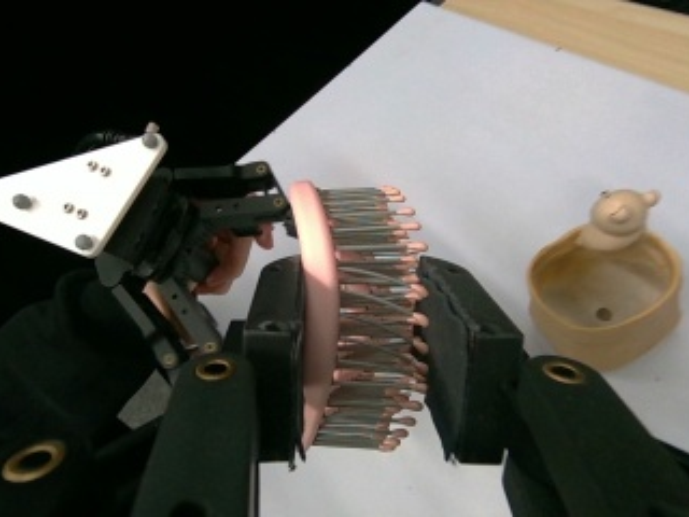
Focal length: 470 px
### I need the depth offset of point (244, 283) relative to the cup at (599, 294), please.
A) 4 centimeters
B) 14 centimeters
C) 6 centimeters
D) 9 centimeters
B) 14 centimeters

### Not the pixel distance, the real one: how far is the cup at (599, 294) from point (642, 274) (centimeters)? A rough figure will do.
3 centimeters.

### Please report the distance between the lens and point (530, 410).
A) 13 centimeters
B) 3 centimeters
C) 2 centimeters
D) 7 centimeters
D) 7 centimeters

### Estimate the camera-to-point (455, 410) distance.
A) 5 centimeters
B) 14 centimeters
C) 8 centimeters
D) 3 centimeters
C) 8 centimeters

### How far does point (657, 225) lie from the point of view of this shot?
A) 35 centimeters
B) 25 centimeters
A) 35 centimeters

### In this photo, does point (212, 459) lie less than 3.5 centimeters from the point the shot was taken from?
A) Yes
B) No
B) No

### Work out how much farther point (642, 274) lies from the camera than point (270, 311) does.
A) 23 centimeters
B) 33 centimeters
A) 23 centimeters

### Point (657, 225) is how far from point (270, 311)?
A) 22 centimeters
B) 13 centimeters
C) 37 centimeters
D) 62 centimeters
C) 37 centimeters

